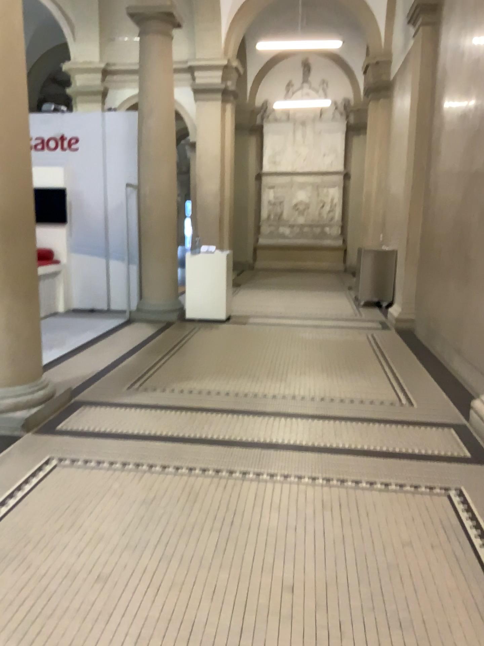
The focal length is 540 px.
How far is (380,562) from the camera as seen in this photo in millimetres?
2354

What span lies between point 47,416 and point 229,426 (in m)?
1.33

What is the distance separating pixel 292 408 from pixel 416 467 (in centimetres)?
121

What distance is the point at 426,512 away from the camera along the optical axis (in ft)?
9.01

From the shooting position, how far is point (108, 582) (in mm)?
2186

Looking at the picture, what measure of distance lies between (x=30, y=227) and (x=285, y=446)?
231 centimetres

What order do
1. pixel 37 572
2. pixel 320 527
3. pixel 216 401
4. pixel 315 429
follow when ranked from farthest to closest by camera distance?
pixel 216 401 → pixel 315 429 → pixel 320 527 → pixel 37 572

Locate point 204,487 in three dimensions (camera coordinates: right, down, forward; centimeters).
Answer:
(-20, 95, 300)

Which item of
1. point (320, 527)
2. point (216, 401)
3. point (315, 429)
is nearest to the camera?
point (320, 527)

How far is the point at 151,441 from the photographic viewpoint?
3.61 m

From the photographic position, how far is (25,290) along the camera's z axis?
149 inches

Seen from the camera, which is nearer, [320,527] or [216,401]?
[320,527]

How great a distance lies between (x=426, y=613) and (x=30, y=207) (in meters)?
3.34

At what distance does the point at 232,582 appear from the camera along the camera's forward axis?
2199 mm

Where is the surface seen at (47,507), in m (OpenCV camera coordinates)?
(-0.98, 0.97, 2.75)

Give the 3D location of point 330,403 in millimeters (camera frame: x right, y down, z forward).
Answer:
(721, 709, 4371)

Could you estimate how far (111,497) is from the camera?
286 centimetres

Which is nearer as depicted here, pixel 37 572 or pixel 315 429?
pixel 37 572

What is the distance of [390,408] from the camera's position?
13.9ft

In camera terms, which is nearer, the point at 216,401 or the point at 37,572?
the point at 37,572

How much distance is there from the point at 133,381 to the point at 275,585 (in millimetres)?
2953

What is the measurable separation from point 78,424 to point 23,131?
2.06 metres

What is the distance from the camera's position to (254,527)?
262 cm
